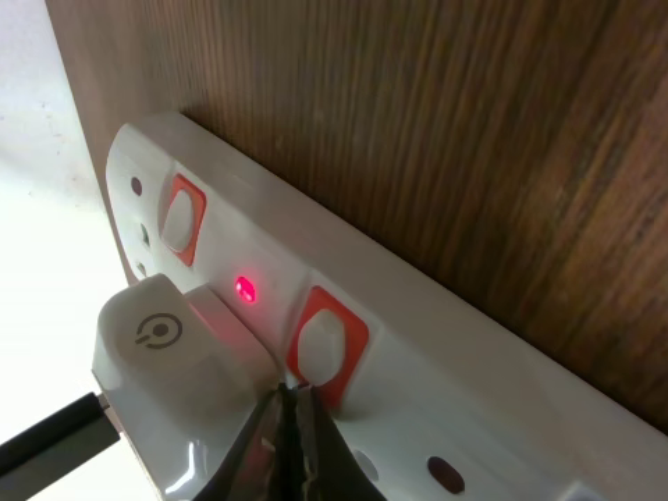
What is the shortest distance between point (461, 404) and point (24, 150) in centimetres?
24.7

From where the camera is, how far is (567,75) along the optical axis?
64 millimetres

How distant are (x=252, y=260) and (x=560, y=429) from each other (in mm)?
64

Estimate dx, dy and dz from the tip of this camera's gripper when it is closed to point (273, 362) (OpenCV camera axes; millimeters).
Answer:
(-5, -10, 5)

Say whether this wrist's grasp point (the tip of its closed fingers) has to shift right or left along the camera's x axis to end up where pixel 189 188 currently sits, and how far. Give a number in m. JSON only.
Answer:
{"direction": "left", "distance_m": 0.028}

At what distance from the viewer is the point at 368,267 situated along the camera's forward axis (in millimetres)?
90

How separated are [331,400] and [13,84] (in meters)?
0.22

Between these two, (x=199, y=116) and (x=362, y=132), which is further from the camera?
(x=199, y=116)

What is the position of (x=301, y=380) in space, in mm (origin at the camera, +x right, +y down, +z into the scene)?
(-7, 28, 96)

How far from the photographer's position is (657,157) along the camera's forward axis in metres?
0.06

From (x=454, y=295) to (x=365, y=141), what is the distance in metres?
0.04

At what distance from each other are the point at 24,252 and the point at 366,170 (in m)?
0.24

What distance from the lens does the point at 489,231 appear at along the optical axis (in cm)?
8.3

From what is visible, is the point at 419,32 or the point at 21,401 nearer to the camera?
the point at 419,32

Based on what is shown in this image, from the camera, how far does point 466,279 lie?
0.09 meters

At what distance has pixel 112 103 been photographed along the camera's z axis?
0.19m

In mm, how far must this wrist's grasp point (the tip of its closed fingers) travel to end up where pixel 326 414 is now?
17

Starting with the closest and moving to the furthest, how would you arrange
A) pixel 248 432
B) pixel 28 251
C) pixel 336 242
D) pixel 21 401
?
pixel 248 432 < pixel 336 242 < pixel 28 251 < pixel 21 401

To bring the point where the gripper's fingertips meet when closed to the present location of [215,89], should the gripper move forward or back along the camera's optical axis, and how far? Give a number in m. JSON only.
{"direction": "forward", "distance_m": 0.034}

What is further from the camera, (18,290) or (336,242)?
(18,290)

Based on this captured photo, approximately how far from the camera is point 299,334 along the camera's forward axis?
0.307 ft

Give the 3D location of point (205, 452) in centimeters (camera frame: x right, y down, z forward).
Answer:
(-2.4, 3.8, 8.3)

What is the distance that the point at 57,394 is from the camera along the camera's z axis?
32.1 cm

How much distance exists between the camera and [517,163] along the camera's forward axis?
0.243 ft

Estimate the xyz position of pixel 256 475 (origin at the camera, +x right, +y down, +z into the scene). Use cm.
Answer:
(-1.1, 3.1, 6.1)

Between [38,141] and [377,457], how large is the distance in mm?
235

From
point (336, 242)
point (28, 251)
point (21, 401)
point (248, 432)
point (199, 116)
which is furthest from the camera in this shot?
point (21, 401)
